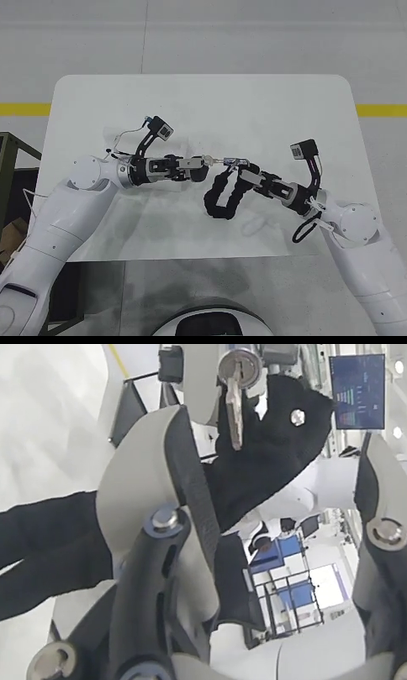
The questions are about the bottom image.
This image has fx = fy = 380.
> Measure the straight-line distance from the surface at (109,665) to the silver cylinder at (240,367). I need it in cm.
11.2 centimetres
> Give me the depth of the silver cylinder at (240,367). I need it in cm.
14.7 centimetres
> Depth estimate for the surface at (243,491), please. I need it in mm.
174 millimetres
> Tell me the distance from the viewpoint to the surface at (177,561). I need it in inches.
3.5 inches
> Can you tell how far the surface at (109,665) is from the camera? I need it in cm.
8.1 centimetres
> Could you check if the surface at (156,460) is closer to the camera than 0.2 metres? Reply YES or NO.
YES
